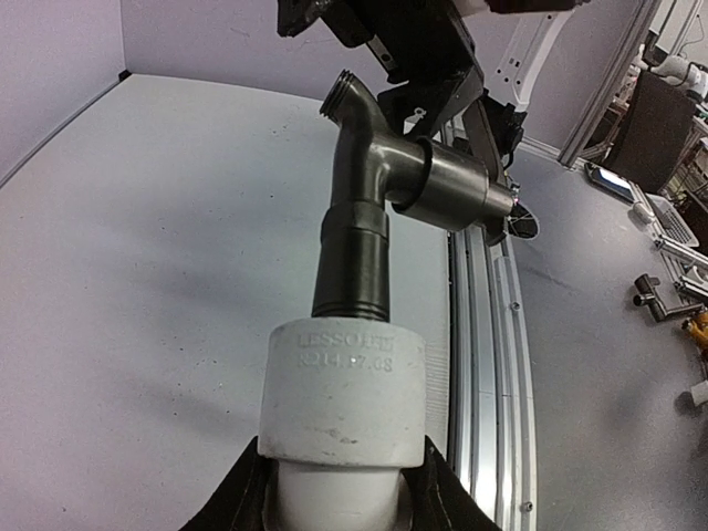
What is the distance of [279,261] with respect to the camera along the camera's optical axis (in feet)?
1.432

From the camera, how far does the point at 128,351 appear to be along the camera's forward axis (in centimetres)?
32.8

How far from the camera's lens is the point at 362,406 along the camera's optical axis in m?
0.066

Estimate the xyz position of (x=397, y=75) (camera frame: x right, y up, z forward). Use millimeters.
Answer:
(34, 118, 222)

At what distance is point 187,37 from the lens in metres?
0.662

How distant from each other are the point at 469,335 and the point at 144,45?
873 millimetres

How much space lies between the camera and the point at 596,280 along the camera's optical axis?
50.7 centimetres

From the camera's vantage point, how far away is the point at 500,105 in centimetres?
48.7

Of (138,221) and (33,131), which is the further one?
(33,131)

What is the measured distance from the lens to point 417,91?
0.672 ft

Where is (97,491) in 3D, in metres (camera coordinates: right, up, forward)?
(-0.215, -0.203, 0.235)

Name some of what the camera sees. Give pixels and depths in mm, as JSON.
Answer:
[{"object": "fitting", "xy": [344, 383], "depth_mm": 68}, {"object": "tap", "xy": [370, 177], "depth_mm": 108}]

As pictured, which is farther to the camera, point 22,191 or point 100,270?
point 22,191

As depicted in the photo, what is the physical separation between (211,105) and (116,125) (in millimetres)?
184

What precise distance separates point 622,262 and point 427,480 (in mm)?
685

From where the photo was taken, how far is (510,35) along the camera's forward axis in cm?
57.6

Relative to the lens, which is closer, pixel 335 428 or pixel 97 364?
pixel 335 428

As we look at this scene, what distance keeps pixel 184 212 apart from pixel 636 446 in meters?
0.660
